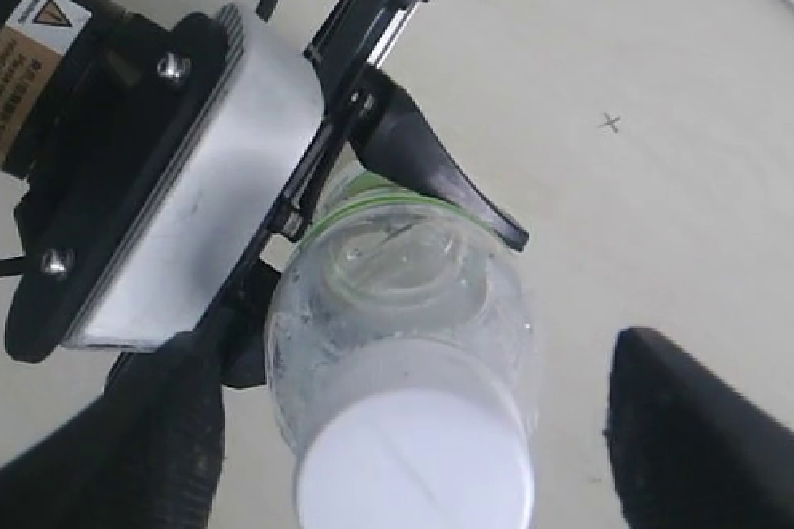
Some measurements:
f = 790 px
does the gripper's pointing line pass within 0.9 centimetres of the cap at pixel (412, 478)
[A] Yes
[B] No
B
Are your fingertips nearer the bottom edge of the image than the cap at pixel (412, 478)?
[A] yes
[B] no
B
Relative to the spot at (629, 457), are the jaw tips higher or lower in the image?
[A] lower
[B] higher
B
